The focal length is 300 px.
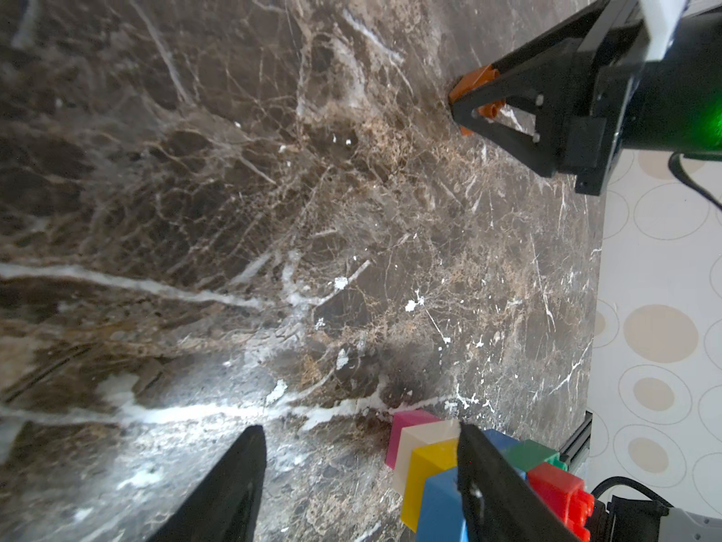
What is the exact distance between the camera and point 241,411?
0.427 feet

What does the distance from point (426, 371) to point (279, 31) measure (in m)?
0.207

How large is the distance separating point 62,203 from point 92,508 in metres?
0.092

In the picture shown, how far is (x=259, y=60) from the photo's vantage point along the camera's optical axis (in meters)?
0.126

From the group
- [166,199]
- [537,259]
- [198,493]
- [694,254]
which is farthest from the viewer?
[694,254]

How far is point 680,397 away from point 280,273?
2.611 ft

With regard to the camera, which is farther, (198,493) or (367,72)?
(367,72)

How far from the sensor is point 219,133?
117 millimetres

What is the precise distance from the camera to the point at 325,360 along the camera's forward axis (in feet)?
0.522

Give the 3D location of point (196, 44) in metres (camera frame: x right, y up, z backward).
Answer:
(-0.060, 0.077, -0.110)

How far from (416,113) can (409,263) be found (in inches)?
3.60

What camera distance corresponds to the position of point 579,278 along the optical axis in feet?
1.682

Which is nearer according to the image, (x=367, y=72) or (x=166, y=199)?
(x=166, y=199)

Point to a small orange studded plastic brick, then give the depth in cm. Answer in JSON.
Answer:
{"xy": [470, 83], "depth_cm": 21.2}

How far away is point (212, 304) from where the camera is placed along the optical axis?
0.119m

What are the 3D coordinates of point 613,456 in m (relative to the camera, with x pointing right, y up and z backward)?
(0.525, -0.360, -0.630)

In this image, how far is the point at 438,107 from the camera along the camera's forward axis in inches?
8.40

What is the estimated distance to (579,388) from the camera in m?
0.568
